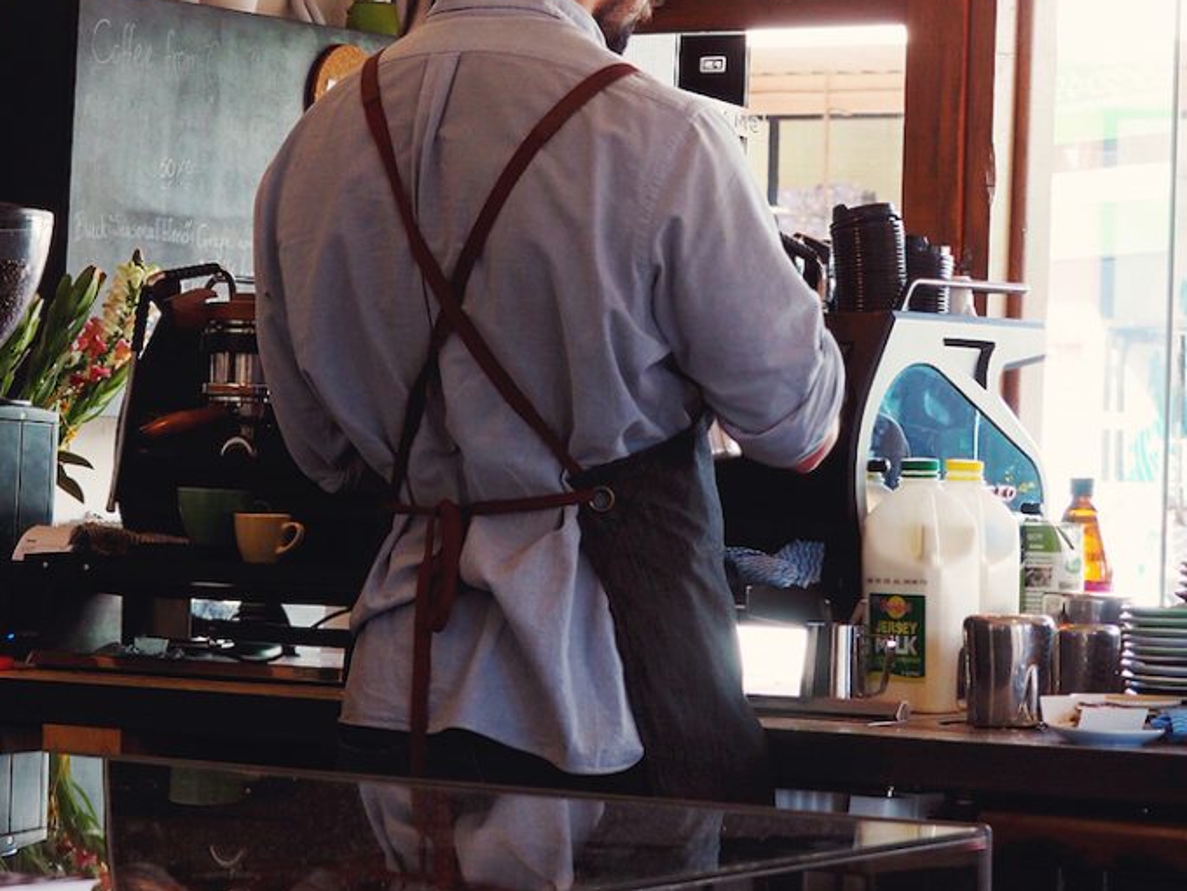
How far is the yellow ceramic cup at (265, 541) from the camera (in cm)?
298.6
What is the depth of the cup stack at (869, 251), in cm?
298.4
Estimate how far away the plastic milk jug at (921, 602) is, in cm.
271.1
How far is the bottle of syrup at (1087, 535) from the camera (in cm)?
341.0
